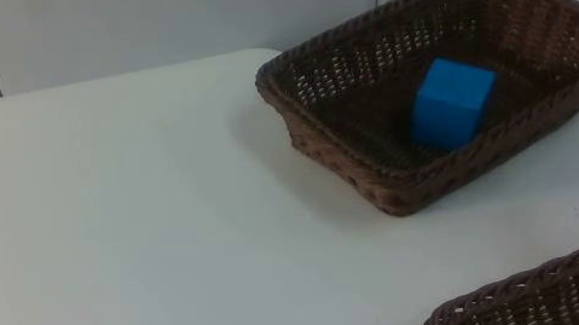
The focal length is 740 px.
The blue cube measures 5cm across.
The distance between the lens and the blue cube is 58cm.
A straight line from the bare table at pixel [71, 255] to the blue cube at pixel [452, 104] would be 32cm long.
